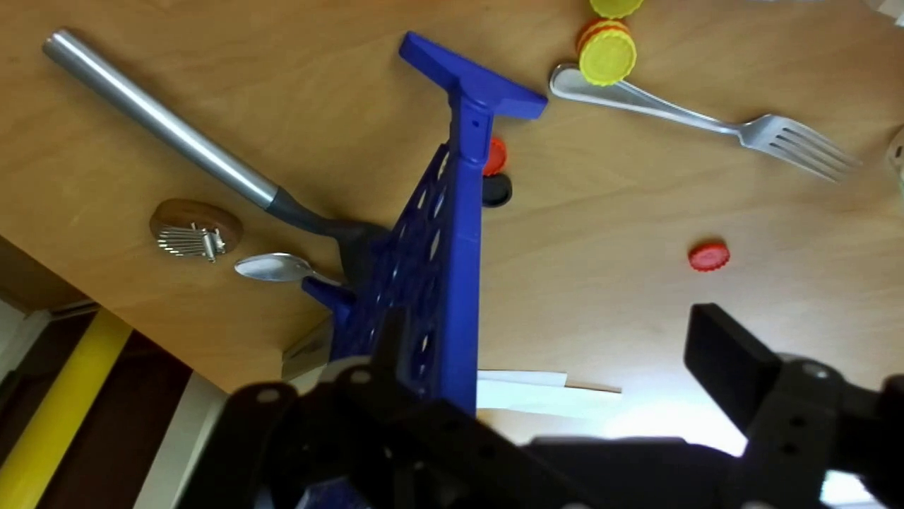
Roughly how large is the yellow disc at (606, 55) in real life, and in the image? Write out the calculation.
True size: about 3.2 cm
Edge pixels: (596, 35), (619, 81)
Size in the image = sqrt((619 - 596)^2 + (81 - 35)^2) = 51 px
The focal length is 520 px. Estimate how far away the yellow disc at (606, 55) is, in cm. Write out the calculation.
Distance = focal length * true size / size in the image = 520 * 3.2 / 51 = 32.6 cm
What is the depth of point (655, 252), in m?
0.460
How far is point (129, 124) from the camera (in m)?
0.377
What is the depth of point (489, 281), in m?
0.495
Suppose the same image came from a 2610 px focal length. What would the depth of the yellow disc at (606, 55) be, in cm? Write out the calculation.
Distance = focal length * true size / size in the image = 2610 * 3.2 / 51 = 163.8 cm
